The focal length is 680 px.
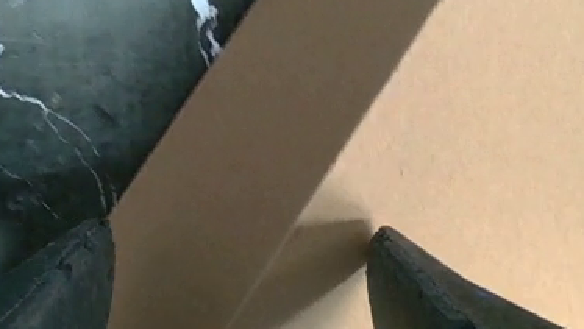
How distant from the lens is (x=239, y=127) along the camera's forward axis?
15.9cm

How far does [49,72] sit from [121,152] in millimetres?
29

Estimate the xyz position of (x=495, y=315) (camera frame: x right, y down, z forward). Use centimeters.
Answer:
(2.7, 2.0, 9.3)

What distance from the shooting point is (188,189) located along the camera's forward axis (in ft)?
0.52

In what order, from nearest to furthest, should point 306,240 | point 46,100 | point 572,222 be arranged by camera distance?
point 306,240 → point 46,100 → point 572,222

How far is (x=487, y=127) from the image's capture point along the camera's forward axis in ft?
0.53

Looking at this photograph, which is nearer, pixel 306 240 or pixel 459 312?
pixel 459 312

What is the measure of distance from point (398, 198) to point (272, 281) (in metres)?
0.04

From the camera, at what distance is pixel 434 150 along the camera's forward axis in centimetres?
15.3

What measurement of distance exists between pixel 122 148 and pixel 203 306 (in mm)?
59

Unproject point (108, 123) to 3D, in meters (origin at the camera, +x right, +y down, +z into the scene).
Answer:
(-0.048, -0.011, 0.172)

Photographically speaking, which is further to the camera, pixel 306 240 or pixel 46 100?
pixel 46 100

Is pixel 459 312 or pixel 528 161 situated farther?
pixel 528 161

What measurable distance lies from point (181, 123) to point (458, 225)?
0.242 feet

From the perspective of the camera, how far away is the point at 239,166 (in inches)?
5.97

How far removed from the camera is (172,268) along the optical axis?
5.80 inches

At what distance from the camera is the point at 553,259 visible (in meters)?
0.20

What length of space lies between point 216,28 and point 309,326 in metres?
0.09

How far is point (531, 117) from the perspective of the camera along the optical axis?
173 millimetres

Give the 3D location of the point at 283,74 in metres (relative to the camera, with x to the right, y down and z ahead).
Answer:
(-0.002, -0.021, 0.159)

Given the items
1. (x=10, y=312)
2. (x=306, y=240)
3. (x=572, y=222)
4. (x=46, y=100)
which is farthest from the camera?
(x=572, y=222)

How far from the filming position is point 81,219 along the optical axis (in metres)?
0.17

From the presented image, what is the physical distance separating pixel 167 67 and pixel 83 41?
0.03 m
